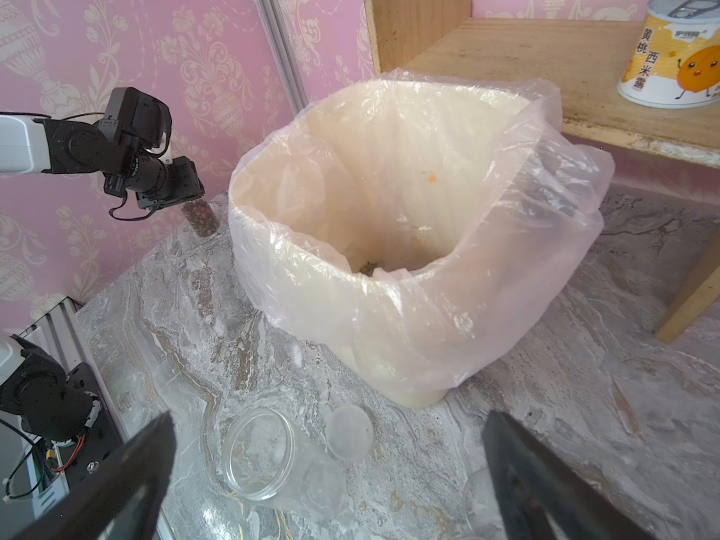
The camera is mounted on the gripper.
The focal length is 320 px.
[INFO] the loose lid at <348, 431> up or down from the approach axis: down
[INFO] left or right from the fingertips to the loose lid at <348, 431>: right
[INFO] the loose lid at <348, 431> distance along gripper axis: 0.184 m
